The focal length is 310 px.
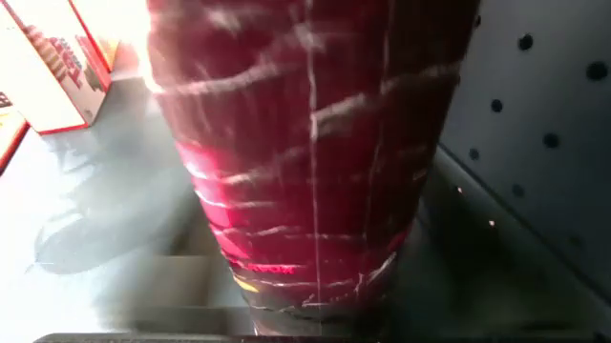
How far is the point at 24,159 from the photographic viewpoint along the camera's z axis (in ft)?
0.889

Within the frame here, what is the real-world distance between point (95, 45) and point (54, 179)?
17.7 cm

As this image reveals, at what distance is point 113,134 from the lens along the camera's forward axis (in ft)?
0.959

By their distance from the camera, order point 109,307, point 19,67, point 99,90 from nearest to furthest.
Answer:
1. point 109,307
2. point 19,67
3. point 99,90

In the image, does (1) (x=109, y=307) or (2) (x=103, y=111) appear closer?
(1) (x=109, y=307)

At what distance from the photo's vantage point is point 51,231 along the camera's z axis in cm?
21.6

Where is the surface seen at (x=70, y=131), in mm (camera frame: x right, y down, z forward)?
(-229, -40, 298)

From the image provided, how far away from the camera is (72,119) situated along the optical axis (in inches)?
11.28

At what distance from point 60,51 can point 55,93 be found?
0.132 feet

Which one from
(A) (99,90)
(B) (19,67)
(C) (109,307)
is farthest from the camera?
(A) (99,90)

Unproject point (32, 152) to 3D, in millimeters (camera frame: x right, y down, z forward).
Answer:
(-246, -18, 277)

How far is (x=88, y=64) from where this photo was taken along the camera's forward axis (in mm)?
319

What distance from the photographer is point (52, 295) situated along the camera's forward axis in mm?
183

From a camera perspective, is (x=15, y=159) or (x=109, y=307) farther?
(x=15, y=159)

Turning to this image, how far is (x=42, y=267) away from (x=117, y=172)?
0.278 ft

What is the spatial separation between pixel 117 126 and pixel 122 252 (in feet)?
0.503

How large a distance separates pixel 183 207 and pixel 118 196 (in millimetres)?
55

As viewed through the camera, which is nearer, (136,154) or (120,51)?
(136,154)

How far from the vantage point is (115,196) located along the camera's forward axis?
0.236 meters

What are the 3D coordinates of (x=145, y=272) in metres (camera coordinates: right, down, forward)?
(-0.099, 0.062, 0.190)

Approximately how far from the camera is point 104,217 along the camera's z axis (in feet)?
0.730

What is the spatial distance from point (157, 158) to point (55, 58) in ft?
0.406

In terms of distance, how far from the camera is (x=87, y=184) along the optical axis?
0.812 ft
